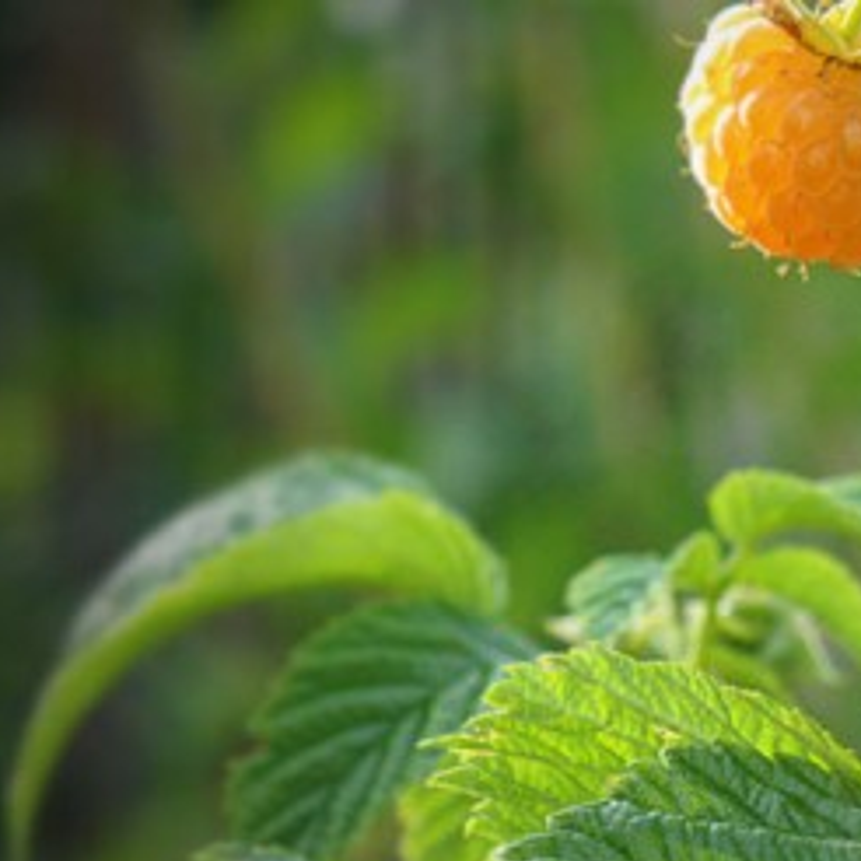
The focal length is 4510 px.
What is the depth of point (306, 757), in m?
0.409
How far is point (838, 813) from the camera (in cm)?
31.7
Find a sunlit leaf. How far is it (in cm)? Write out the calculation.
Position in the image: (239, 572)
Edges: (12, 768), (425, 488)
Span in pixels = √((425 − 12)² + (768 − 488)²) = 499 px
Actual span ≈ 4.8 cm
Depth = focal length × actual span / span in pixels = 4510 × 4.8 / 499 = 43.4 cm
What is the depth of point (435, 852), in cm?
39.6
